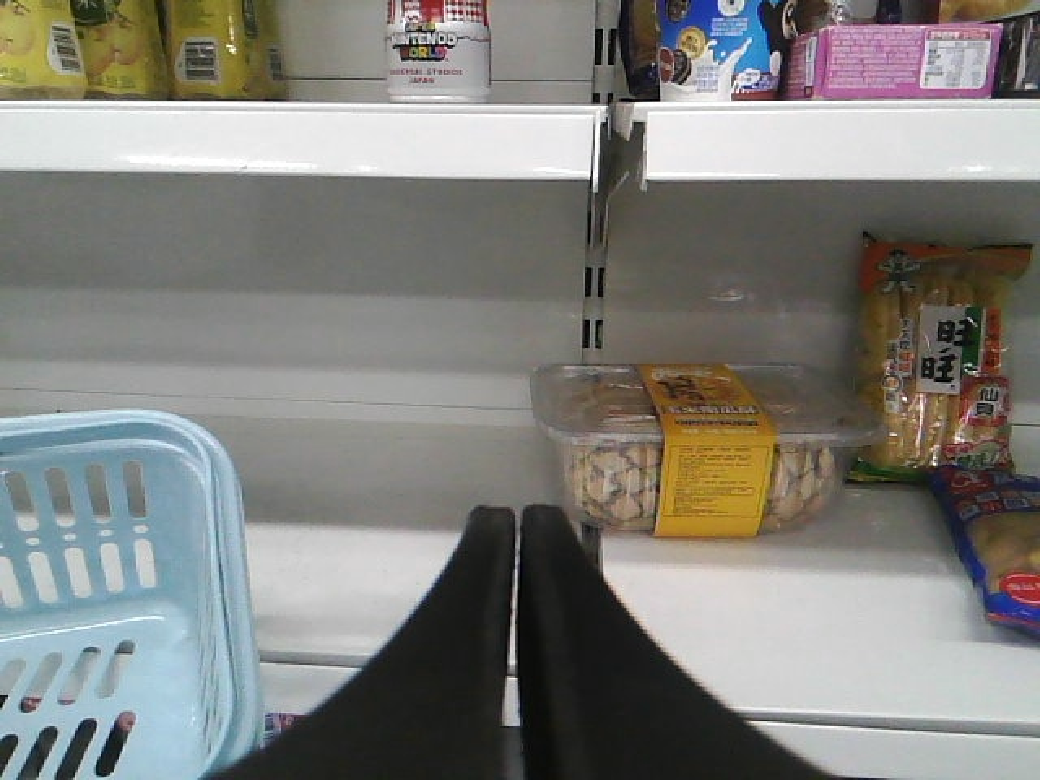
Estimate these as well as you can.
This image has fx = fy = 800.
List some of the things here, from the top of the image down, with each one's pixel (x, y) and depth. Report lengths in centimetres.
1. dark blue snack package: [639, 31]; 56.8 cm
2. yellow bag: [121, 43]; 51.4 cm
3. yellow bag: [212, 46]; 56.7 cm
4. yellow bag: [39, 49]; 45.4 cm
5. white and red can: [437, 51]; 37.6 cm
6. pink box: [860, 60]; 39.2 cm
7. yellow bag: [270, 62]; 63.9 cm
8. clear plastic food container: [602, 420]; 56.1 cm
9. dark blue snack package: [992, 515]; 54.1 cm
10. light blue plastic basket: [127, 645]; 41.1 cm

